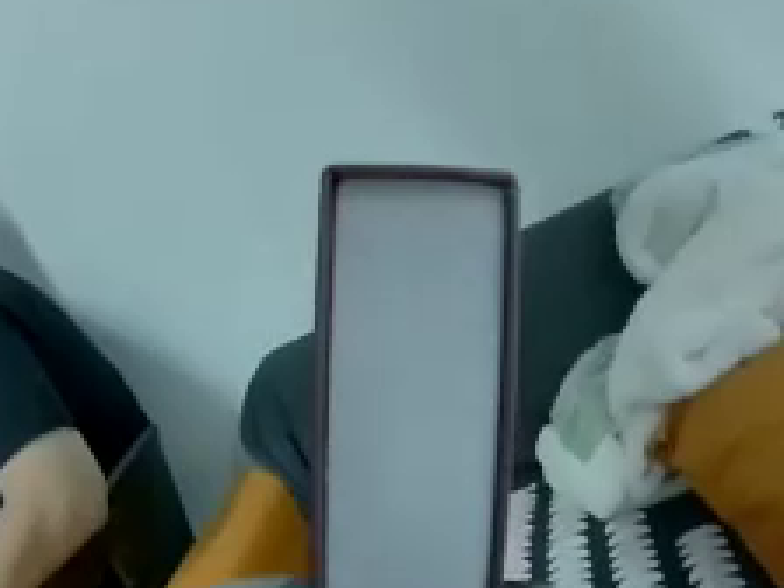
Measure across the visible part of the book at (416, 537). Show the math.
Physical span ~ 3.3 cm
Edges: (320, 537), (502, 537)
Span in the image = 502 - 320 = 182 px
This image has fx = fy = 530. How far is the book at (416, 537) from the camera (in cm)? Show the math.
Depth = focal length * physical span / span in the image = 530 * 3.3 / 182 = 9.6 cm
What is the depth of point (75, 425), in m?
0.488
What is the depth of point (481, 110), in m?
0.600
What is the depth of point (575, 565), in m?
0.479
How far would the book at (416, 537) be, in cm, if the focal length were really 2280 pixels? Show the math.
Depth = focal length * physical span / span in the image = 2280 * 3.3 / 182 = 41.3 cm
